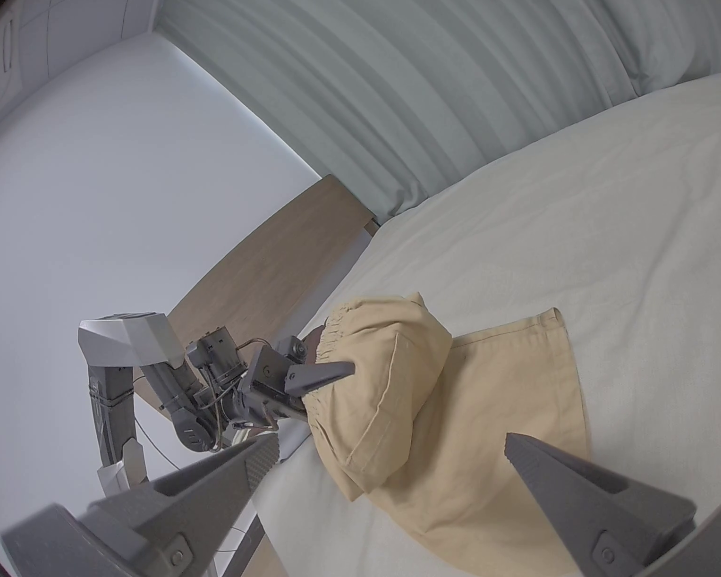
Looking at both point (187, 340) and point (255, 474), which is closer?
point (255, 474)

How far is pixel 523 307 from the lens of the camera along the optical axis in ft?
0.967

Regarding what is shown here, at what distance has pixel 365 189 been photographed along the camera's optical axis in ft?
4.636

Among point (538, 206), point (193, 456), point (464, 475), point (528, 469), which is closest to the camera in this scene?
point (528, 469)

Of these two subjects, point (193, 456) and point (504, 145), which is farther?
point (504, 145)

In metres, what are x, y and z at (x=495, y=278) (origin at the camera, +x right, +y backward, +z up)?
(0.235, -0.390, 0.022)

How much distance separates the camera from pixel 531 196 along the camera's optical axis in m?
0.496

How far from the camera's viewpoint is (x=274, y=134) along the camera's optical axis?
1.424 m

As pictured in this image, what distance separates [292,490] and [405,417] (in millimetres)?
349

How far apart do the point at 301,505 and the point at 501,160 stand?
1.307m

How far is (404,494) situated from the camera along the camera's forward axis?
8.53 inches

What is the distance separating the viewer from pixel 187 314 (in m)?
0.907

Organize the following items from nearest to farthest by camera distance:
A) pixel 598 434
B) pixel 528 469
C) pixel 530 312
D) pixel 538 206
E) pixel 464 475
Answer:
pixel 528 469, pixel 598 434, pixel 464 475, pixel 530 312, pixel 538 206

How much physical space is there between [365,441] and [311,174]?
1.601 m

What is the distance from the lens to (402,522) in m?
0.195

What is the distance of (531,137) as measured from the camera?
2.674 ft

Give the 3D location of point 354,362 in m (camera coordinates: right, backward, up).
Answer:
(-0.006, -0.214, -0.066)

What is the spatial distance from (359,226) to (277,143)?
75.5cm

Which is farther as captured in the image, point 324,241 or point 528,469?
point 324,241

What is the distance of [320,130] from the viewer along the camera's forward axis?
127.3 centimetres

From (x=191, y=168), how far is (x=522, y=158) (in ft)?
5.004

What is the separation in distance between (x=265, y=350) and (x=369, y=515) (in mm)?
243

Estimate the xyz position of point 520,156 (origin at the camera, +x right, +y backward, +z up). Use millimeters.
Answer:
(606, -784, 539)
